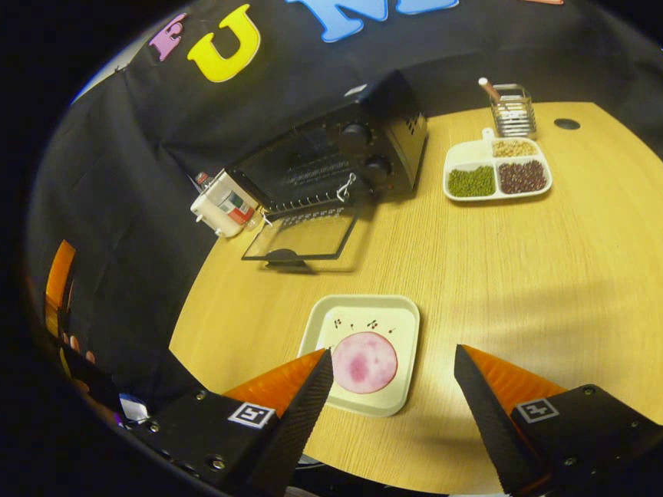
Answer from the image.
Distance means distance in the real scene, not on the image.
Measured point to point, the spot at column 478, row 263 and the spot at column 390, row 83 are 12.8 inches apart.
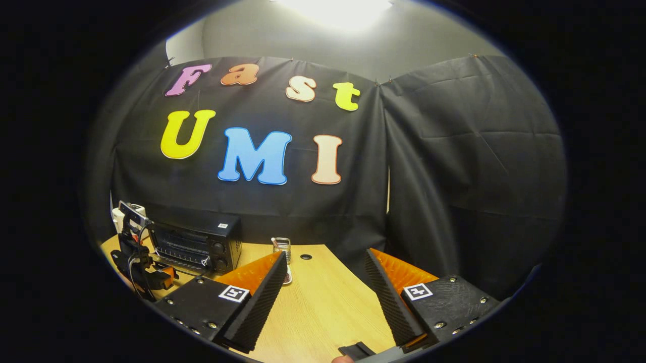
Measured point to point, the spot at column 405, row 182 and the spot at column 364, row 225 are 14.5 inches apart.
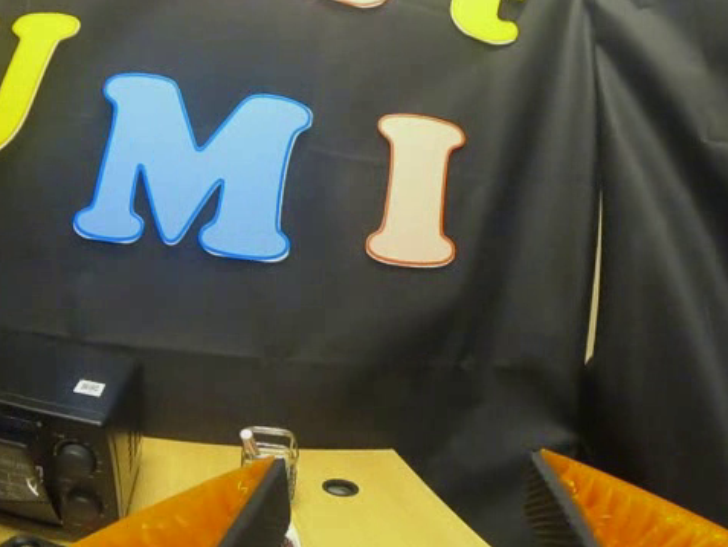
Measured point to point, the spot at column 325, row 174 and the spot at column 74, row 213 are 15.4 inches apart.
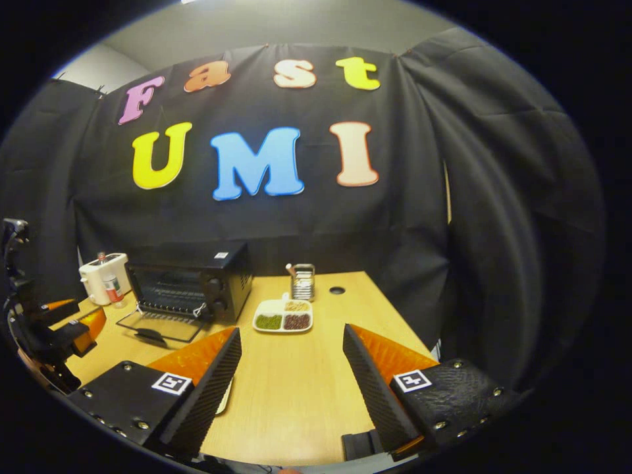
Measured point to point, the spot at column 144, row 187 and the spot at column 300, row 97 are 30.1 inches apart.
